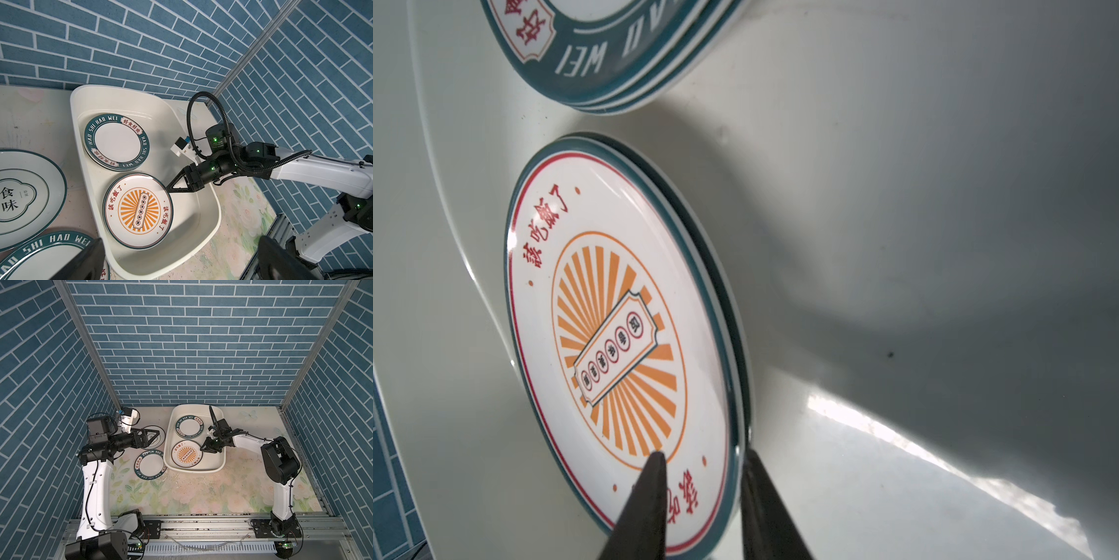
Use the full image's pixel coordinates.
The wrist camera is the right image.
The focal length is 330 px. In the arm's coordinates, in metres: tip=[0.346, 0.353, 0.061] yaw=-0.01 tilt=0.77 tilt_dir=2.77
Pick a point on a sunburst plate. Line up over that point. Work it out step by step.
Sunburst plate: at (621, 336)
Spot straight below the gripper: (717, 446)
Error right in the image ≈ -0.057 m
Error up in the image ≈ 0.016 m
Image right, in the arm's axes = (cos(yaw), sin(yaw)) = (cos(-0.01), sin(-0.01)) = (1.000, -0.010)
Image up, in the arm's axes = (-sin(yaw), cos(yaw)) = (0.010, 1.000)
Move = error right · image right + error up · image up = -0.057 · (1.000, -0.010) + 0.016 · (0.010, 1.000) = (-0.057, 0.017) m
New position = tip + move = (0.346, 0.353) + (-0.057, 0.017) = (0.289, 0.370) m
Distance to move = √((-0.057)² + 0.017²) = 0.059 m
Lined up before moving (within 0.02 m)? 0.059 ≥ 0.02, so no
